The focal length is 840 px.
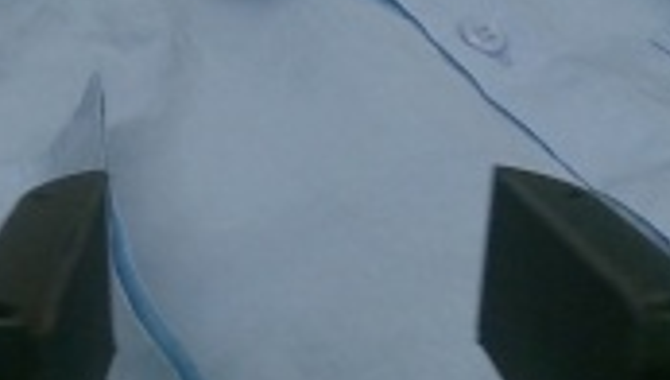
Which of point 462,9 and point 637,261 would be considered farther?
point 462,9

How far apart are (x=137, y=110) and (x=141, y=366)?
0.064m

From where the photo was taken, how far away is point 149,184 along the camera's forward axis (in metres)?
0.187

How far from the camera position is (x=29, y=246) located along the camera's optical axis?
3.24 inches

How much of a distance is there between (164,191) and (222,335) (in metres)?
0.037

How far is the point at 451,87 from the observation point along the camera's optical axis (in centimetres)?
21.8

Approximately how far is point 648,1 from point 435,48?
66 millimetres

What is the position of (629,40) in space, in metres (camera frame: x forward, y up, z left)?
(0.238, 0.040, -0.077)

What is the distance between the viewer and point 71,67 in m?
0.200

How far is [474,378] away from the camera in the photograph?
7.02 inches

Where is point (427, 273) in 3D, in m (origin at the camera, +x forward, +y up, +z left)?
(0.189, -0.018, -0.020)

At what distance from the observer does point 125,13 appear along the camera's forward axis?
0.212 metres

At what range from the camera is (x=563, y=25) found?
0.775 feet

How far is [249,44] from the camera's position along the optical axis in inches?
8.42

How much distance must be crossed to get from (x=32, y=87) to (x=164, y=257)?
0.056 metres

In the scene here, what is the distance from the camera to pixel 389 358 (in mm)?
177

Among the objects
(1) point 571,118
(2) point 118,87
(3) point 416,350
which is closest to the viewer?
(3) point 416,350

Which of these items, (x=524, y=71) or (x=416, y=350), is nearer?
(x=416, y=350)

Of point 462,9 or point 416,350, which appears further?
point 462,9

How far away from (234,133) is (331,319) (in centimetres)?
5.1

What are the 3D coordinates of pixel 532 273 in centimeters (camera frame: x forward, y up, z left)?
(9.4, -0.9, -2.1)

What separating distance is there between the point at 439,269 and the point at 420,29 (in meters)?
0.070

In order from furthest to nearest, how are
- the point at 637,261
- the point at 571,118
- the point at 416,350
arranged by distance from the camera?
the point at 571,118 > the point at 416,350 > the point at 637,261
